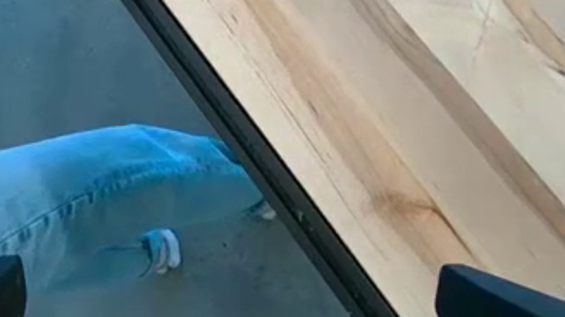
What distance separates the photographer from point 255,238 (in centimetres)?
122.1

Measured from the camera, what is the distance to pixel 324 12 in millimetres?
317

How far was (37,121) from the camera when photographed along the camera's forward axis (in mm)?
1444

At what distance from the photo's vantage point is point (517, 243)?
11.42 inches

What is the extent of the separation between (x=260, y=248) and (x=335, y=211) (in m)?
0.918

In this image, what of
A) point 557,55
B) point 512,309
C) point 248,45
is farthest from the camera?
point 248,45

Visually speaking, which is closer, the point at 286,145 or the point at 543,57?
the point at 543,57

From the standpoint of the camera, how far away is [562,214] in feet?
0.929

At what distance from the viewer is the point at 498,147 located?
11.47 inches

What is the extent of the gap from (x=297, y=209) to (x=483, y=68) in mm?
119

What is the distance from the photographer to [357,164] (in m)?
0.314

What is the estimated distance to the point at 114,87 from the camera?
53.15 inches

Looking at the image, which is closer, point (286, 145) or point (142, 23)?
point (286, 145)

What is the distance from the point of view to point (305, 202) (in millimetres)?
325

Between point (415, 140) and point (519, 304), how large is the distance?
8.53 inches

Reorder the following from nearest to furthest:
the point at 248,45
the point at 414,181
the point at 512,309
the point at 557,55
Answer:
the point at 512,309, the point at 557,55, the point at 414,181, the point at 248,45

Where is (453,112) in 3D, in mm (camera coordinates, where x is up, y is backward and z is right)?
(22, -297, 83)

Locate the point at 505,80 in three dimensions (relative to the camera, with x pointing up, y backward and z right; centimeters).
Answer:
(3.7, -28.9, 10.4)

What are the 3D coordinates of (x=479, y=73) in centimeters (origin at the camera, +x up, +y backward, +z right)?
(4.1, -29.3, 9.3)

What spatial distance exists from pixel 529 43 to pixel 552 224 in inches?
3.36

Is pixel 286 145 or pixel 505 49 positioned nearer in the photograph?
pixel 505 49

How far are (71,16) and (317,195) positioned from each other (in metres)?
1.267

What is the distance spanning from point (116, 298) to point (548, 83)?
4.119ft
